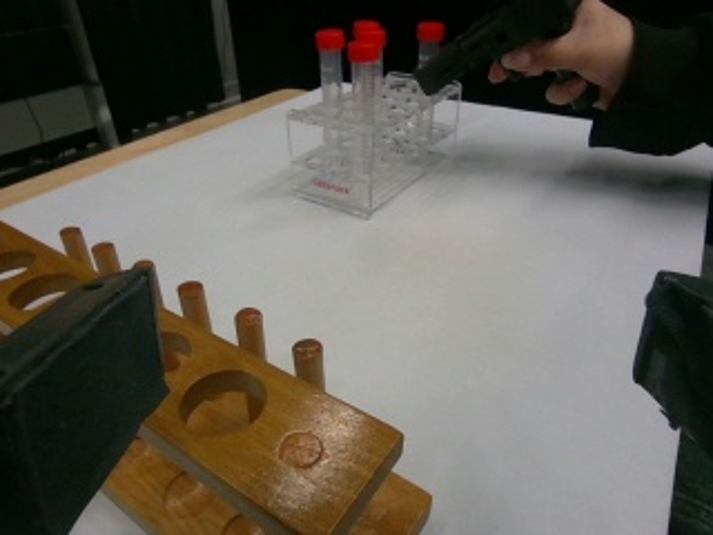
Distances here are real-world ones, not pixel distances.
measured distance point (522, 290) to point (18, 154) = 2255 mm
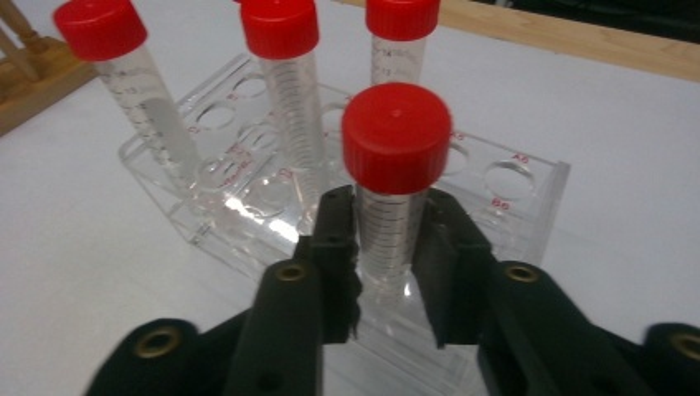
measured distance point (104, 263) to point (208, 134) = 108 mm
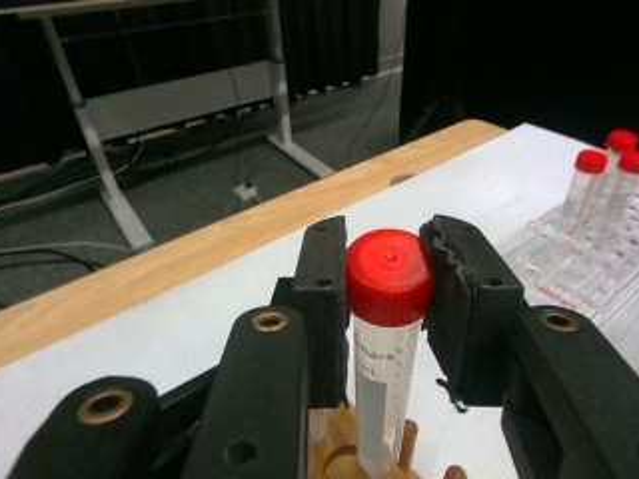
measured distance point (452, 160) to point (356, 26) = 2159 mm
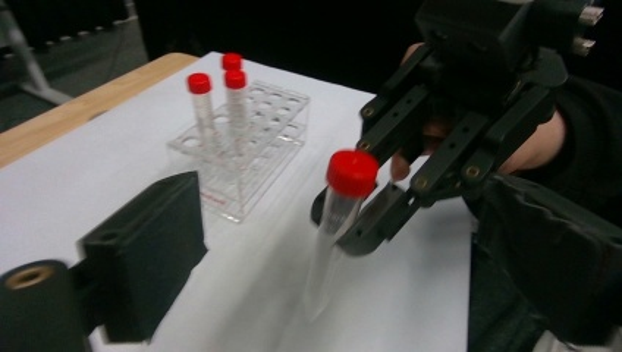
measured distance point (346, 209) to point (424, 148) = 96 mm
